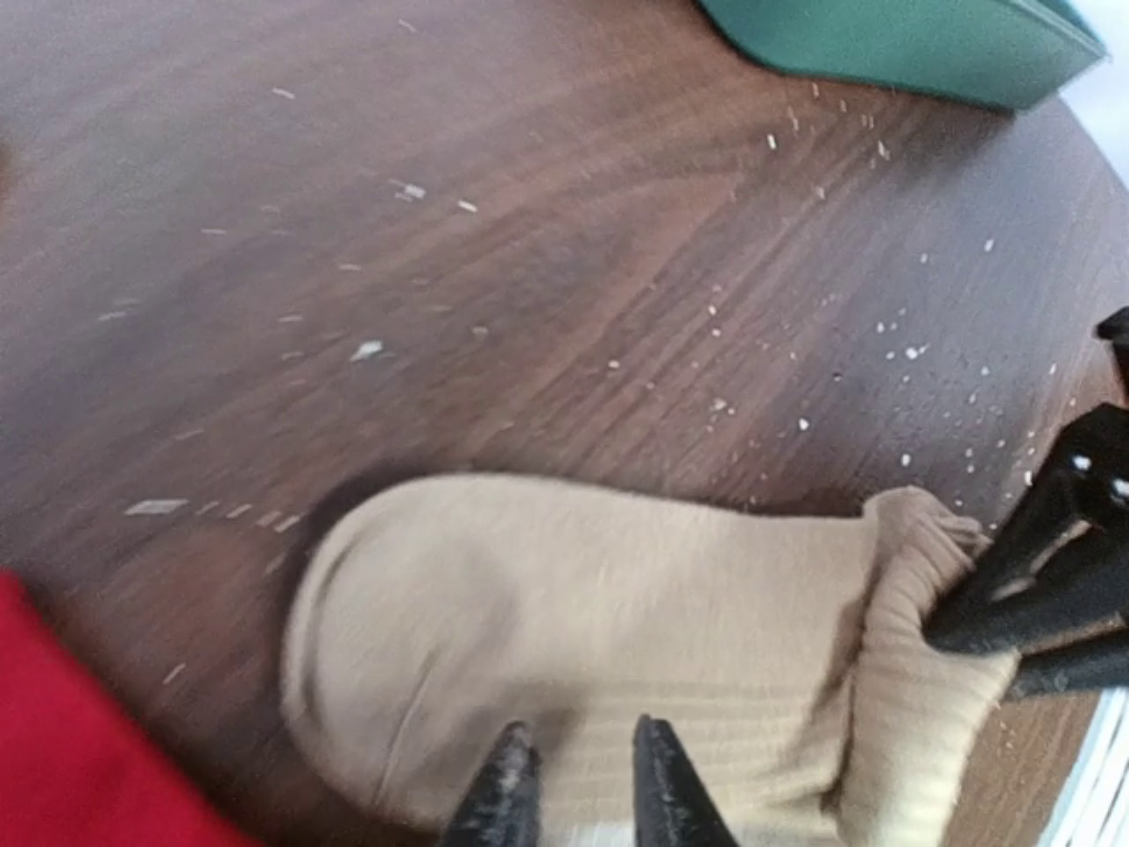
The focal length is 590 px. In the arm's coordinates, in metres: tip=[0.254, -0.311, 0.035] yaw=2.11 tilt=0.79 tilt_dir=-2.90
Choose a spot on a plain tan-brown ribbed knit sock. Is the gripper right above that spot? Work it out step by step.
Plain tan-brown ribbed knit sock: at (468, 604)
Where the gripper would land: (555, 723)
Offset right in the image ≈ -0.019 m
Offset up in the image ≈ 0.025 m
Image right, in the arm's axes = (cos(yaw), sin(yaw)) = (cos(2.11), sin(2.11)) = (-0.513, 0.858)
Image up, in the arm's axes = (-sin(yaw), cos(yaw)) = (-0.858, -0.513)
Move = offset right * image right + offset up * image up = -0.019 * (-0.513, 0.858) + 0.025 * (-0.858, -0.513) = (-0.012, -0.029) m
Goal = tip + move = (0.254, -0.311) + (-0.012, -0.029) = (0.242, -0.340) m
Length of the move = sqrt((-0.012)^2 + (-0.029)^2) = 0.031 m
Lined up (within 0.02 m)? 0.031 >= 0.02, so no
